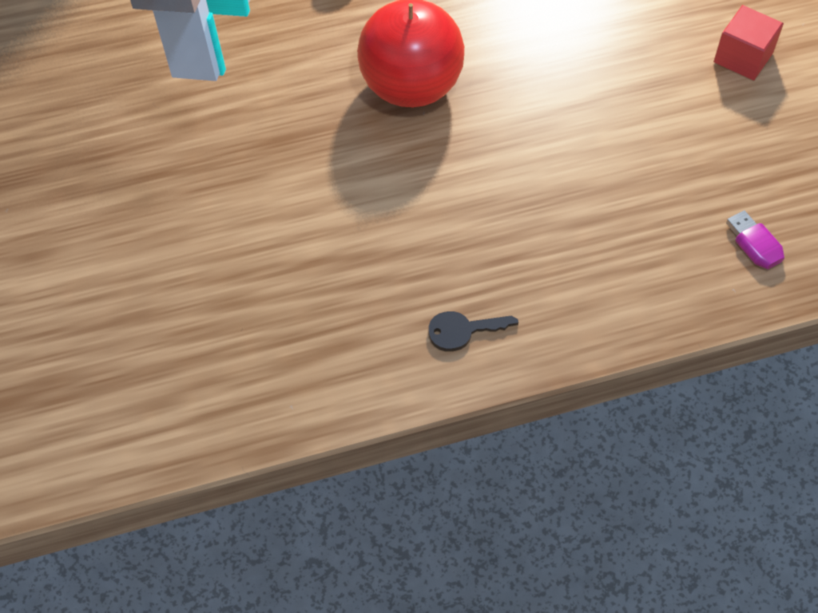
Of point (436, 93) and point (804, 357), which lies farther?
point (804, 357)

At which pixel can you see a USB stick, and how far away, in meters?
(756, 240), 0.683 meters

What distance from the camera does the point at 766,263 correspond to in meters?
0.677

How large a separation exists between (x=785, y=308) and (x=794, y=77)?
16.6cm

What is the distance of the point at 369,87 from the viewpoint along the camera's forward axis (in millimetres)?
729

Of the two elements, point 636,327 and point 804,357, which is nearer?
point 636,327

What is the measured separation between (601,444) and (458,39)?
3.359 ft

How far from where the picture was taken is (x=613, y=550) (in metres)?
1.578

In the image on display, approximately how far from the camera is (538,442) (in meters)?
1.655

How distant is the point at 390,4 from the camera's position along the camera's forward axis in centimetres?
71.6

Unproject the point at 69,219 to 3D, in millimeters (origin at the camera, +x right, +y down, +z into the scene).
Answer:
(-192, -49, 703)

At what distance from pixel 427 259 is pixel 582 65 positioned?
0.558 feet

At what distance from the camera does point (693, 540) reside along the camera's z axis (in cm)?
158.4

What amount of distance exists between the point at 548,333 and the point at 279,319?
0.471 ft

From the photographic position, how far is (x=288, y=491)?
162.2 centimetres

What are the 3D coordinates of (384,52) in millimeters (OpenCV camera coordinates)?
(-14, -143, 701)

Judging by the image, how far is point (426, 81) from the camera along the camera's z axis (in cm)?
70.6

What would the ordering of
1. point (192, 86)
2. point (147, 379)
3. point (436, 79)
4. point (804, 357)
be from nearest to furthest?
point (147, 379) < point (436, 79) < point (192, 86) < point (804, 357)
